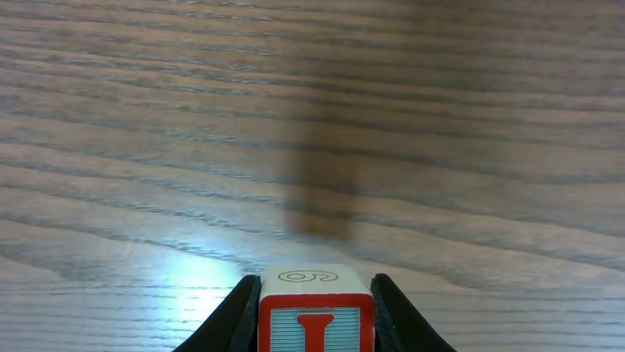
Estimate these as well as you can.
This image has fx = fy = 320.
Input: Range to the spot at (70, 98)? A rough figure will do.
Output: 14 centimeters
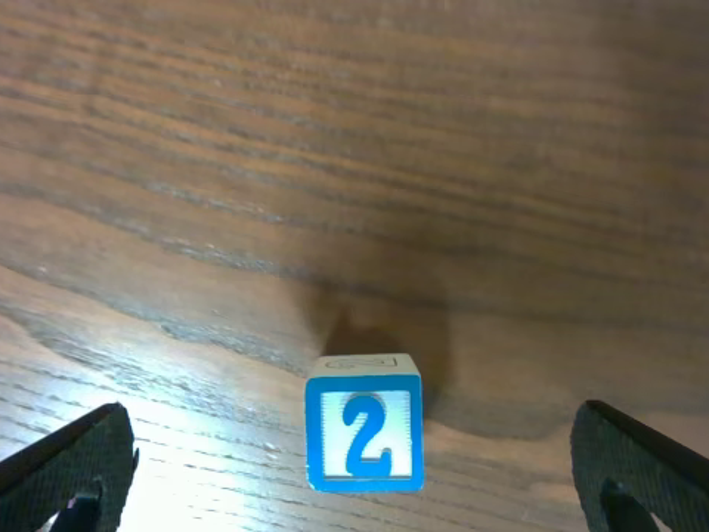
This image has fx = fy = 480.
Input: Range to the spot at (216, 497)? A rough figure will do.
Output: 15 centimeters
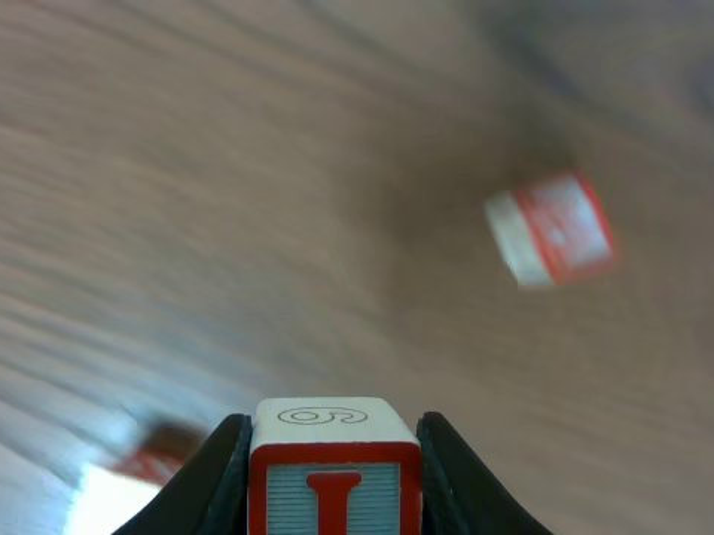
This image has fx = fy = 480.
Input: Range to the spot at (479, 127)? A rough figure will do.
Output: 22 centimeters
